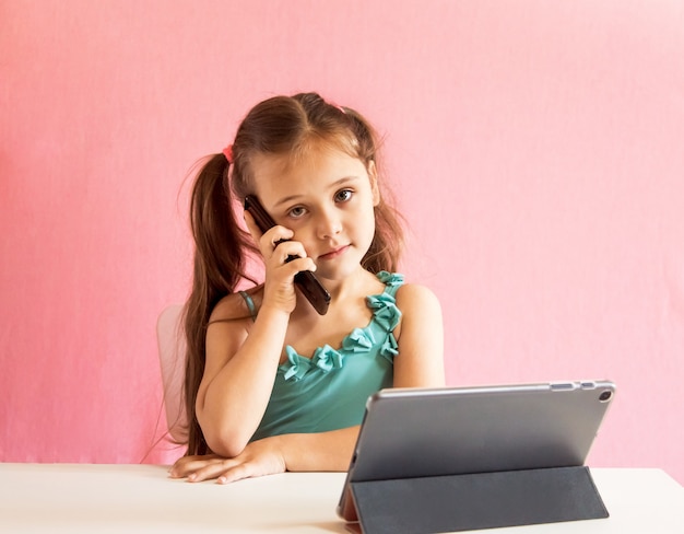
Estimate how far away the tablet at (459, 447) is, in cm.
79.1
